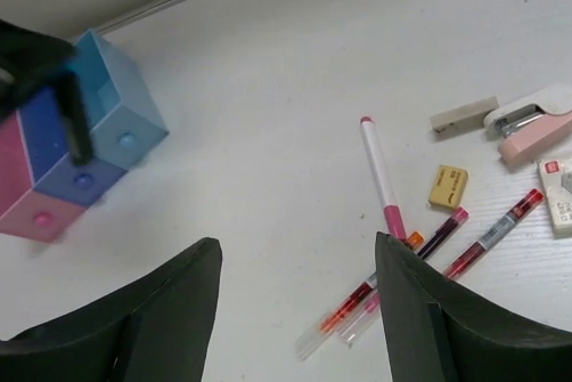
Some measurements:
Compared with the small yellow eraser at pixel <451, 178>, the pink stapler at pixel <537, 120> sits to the right in the photo.
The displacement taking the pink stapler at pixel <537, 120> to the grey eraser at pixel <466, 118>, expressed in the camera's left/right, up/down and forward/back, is 42 mm to the left, 6 mm up and 31 mm forward.
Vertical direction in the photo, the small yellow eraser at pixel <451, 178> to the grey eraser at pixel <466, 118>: up.
